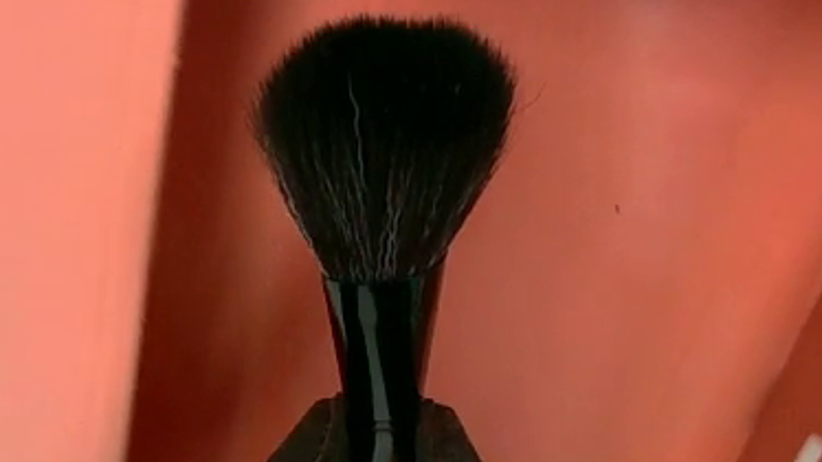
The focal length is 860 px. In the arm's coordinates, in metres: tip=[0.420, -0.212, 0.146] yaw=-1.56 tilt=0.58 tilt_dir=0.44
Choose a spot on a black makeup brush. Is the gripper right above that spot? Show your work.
Black makeup brush: pixel (387, 168)
Spot straight below the gripper: (460, 310)
Gap right in the picture ≈ 0.012 m (measured parallel to the ground, though from here the point appears left of the landing spot)
Gap up in the picture ≈ 0.051 m
Picture right, in the arm's axes = (cos(yaw), sin(yaw)) = (cos(-1.56), sin(-1.56)) = (0.011, -1.000)
Picture up, in the arm's axes = (-sin(yaw), cos(yaw)) = (1.000, 0.011)
Move = gap right × picture right + gap up × picture up = 0.012 × (0.011, -1.000) + 0.051 × (1.000, 0.011) = (0.051, -0.011) m
Goal = tip + move = (0.420, -0.212) + (0.051, -0.011) = (0.471, -0.223) m
Length of the move = √(0.051² + (-0.011)²) = 0.052 m
Lined up (within 0.02 m)? 0.052 ≥ 0.02, so no
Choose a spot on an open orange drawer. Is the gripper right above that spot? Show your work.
Open orange drawer: pixel (662, 223)
Spot straight below the gripper: (460, 310)
Gap right in the picture ≈ 0.043 m
Gap up in the picture ≈ 0.023 m
Picture right, in the arm's axes = (cos(yaw), sin(yaw)) = (cos(-1.56), sin(-1.56)) = (0.011, -1.000)
Picture up, in the arm's axes = (-sin(yaw), cos(yaw)) = (1.000, 0.011)
Move = gap right × picture right + gap up × picture up = 0.043 × (0.011, -1.000) + 0.023 × (1.000, 0.011) = (0.023, -0.043) m
Goal = tip + move = (0.420, -0.212) + (0.023, -0.043) = (0.443, -0.255) m
Length of the move = √(0.023² + (-0.043)²) = 0.049 m
Lined up (within 0.02 m)? 0.049 ≥ 0.02, so no
